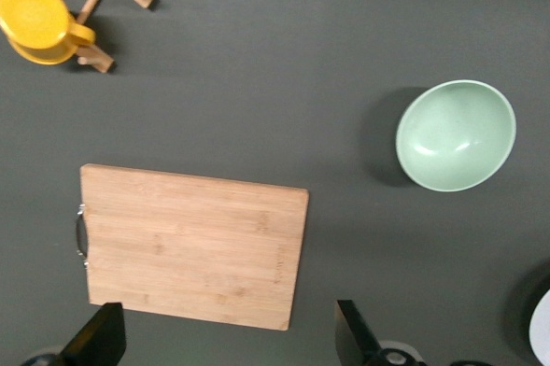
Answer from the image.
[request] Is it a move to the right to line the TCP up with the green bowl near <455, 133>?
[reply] Yes.
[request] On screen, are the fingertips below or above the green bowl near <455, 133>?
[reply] Below.
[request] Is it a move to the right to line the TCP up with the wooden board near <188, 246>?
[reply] No.
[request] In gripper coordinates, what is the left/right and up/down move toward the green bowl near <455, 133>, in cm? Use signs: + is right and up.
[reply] [27.0, 10.6]
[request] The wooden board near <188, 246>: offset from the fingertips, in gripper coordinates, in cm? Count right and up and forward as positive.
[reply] [-9.0, -6.1, 37.9]
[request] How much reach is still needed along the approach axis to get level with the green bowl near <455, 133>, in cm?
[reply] 31.1
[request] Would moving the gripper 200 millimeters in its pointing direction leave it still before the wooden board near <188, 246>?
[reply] Yes.
